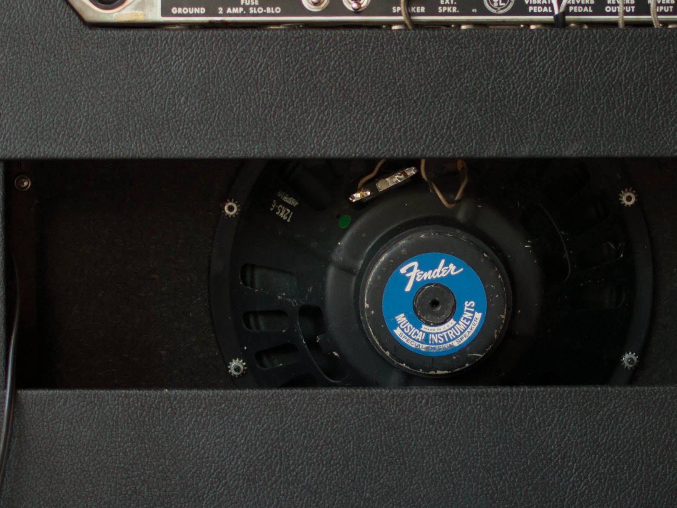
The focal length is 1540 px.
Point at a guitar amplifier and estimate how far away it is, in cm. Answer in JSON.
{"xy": [423, 253], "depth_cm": 104.1}
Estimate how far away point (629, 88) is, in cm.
97.6
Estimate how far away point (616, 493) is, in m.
0.98
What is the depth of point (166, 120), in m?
0.97
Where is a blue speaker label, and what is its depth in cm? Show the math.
Pixel: (416, 285)
Edges: (382, 312), (486, 296)
Size in the image = sqrt((486 - 382)**2 + (312 - 296)**2) = 105 px
Actual size ~ 7.1 cm
Distance = focal length * actual size / size in the image = 1540 * 7.1 / 105 = 104.1 cm
